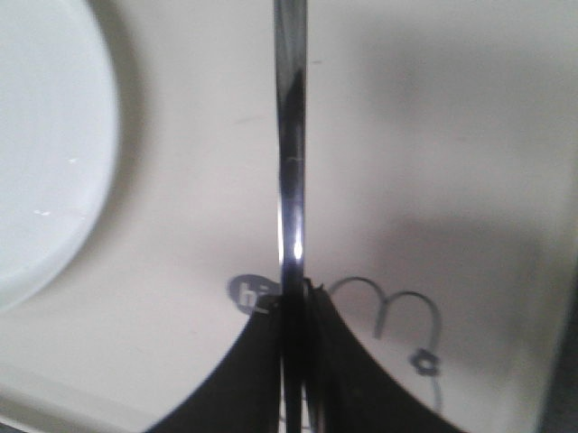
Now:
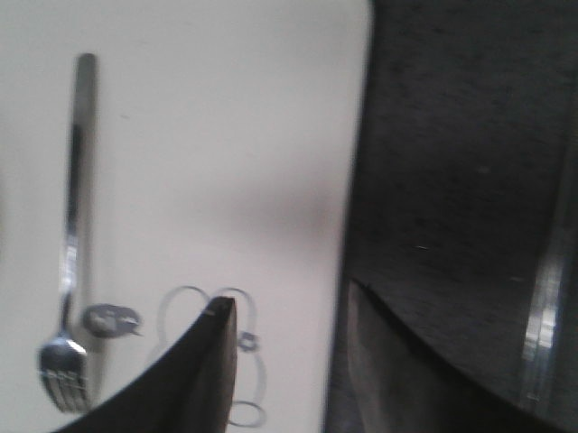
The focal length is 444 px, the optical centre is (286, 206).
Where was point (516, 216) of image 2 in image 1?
out of view
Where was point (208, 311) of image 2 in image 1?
on the gripper
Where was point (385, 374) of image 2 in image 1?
on the gripper
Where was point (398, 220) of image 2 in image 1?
out of view
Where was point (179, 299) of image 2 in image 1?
[349, 292]
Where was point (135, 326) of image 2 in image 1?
hidden
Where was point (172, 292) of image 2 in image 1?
[343, 282]
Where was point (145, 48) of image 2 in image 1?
out of view
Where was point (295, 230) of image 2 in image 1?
[515, 243]
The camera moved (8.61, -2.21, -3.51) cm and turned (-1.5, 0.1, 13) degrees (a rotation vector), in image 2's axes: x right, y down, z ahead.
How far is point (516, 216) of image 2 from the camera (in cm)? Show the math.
Same point in image 1: out of view, so can't triangulate
Depth: about 20.3 cm
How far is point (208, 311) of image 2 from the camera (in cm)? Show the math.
Same point in image 1: it moves with the camera, so can't triangulate
Depth: about 10.4 cm
